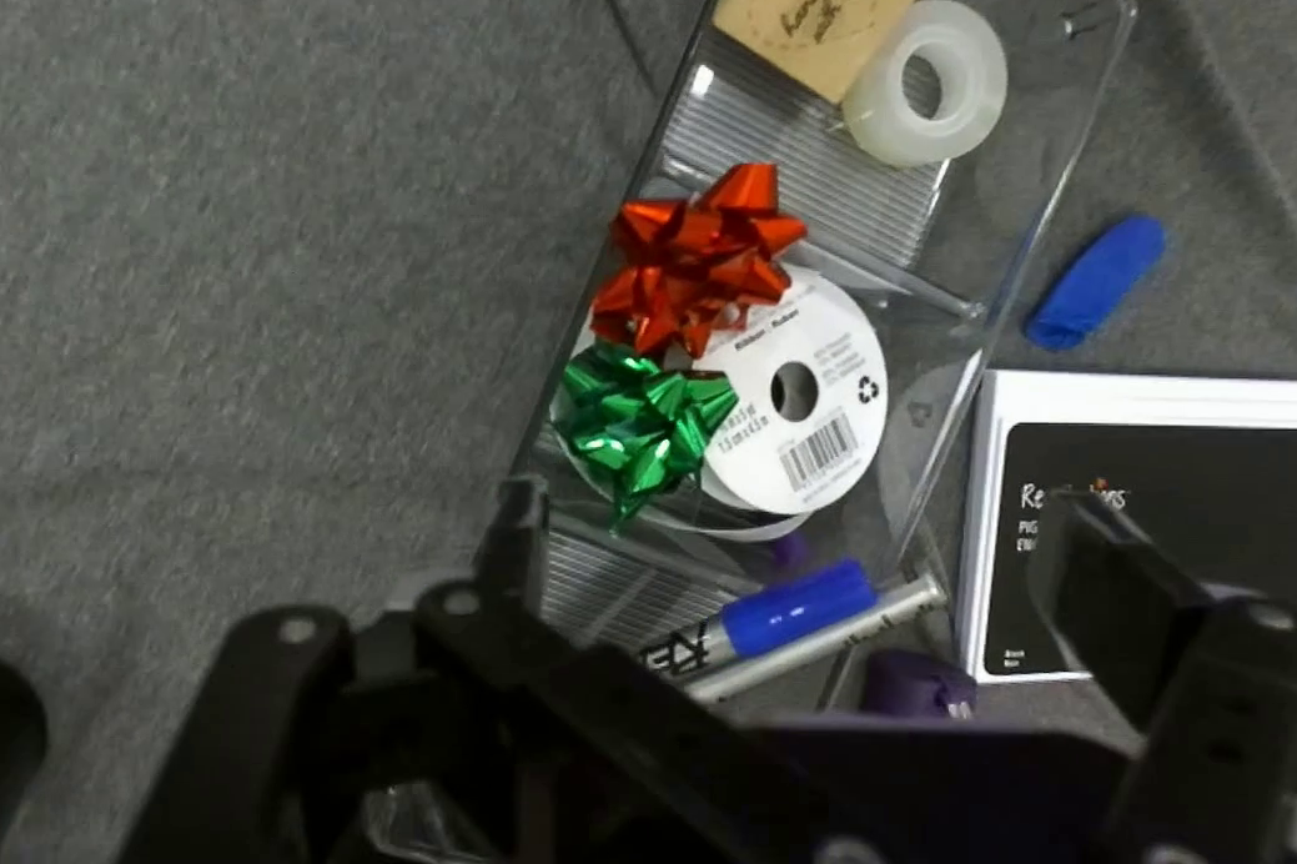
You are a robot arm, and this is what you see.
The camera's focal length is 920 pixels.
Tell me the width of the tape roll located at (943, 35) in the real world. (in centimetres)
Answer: That'd be about 5.0 cm.
